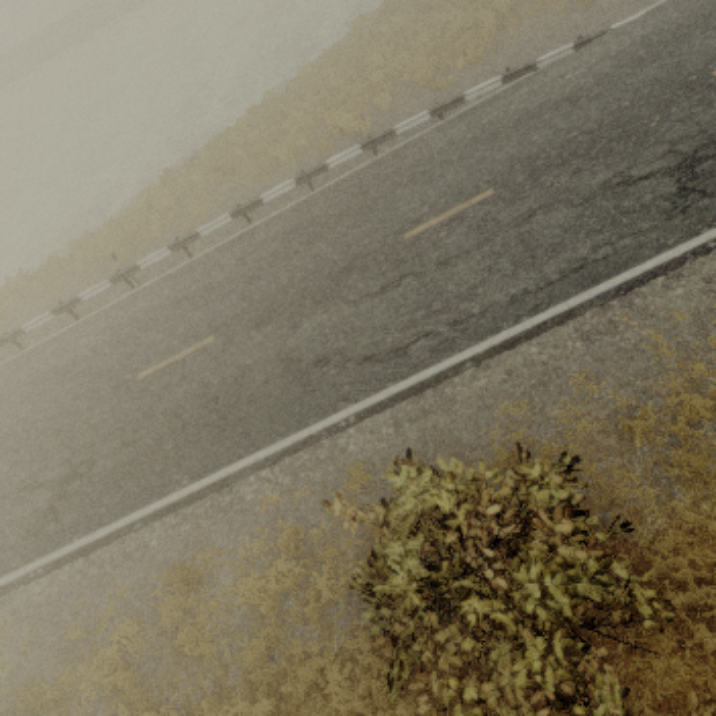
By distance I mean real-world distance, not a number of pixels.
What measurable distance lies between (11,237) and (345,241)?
57.5 feet

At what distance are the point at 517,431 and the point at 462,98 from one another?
9500 millimetres

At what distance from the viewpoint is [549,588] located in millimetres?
7183

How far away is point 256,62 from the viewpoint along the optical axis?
84.6 feet

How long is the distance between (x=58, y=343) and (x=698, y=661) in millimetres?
16243

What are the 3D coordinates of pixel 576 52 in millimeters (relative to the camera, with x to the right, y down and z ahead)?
(5640, -8030, 16635)

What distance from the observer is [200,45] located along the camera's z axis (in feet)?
97.2

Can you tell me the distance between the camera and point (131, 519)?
1372 cm

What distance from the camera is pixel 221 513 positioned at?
13.1 meters

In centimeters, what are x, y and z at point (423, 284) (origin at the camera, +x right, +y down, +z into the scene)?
(133, -166, 1406)

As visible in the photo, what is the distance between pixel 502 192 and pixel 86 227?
1581cm

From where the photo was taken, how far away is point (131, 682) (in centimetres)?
1191

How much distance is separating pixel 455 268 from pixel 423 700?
333 inches

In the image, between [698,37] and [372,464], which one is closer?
[372,464]

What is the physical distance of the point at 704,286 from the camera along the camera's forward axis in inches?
469

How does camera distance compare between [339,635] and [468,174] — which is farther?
[468,174]

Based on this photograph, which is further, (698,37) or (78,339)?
(78,339)

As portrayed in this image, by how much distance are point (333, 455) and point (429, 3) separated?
17019mm

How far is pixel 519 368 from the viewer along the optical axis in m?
12.4

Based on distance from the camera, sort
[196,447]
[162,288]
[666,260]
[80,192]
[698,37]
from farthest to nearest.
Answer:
[80,192]
[162,288]
[698,37]
[196,447]
[666,260]

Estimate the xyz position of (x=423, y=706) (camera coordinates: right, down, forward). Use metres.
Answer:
(0.62, 3.56, 7.68)

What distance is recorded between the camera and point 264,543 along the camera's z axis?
12340mm

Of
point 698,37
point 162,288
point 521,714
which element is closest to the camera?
point 521,714
